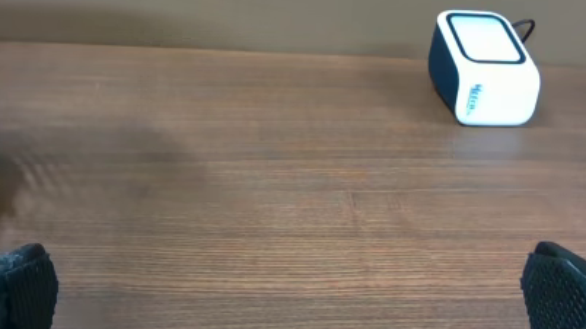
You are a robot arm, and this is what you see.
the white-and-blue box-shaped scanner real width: 113 mm
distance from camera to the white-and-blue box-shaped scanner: 482 mm
